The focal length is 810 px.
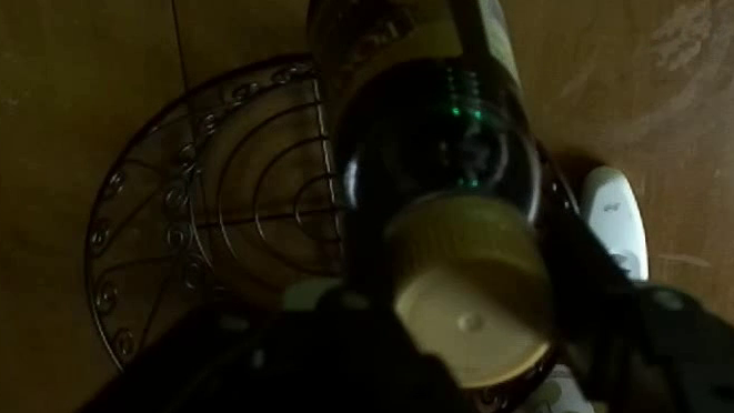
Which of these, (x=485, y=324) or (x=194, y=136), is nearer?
(x=485, y=324)

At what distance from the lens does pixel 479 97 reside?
19.1 cm

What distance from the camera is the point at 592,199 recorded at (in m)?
0.58

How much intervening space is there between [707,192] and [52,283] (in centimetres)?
48.9

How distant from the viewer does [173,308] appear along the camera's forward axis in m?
0.62

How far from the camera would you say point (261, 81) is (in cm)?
54.0

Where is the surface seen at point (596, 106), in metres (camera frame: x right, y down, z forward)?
(0.156, -0.069, 0.565)

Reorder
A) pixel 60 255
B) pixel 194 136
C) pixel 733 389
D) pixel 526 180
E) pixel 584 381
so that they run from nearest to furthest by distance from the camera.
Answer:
pixel 733 389
pixel 584 381
pixel 526 180
pixel 194 136
pixel 60 255

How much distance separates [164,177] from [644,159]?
33.9 cm

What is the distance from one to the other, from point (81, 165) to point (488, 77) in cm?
43.2

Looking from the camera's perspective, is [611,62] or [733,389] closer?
[733,389]

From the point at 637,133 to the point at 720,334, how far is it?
478 millimetres

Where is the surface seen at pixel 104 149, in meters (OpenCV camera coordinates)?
(-0.184, -0.040, 0.559)

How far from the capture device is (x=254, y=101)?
0.55m

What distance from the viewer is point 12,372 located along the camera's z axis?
650 millimetres

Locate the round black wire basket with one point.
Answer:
(270, 219)

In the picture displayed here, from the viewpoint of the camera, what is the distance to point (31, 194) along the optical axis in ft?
1.88

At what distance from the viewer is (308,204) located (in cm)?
58.5
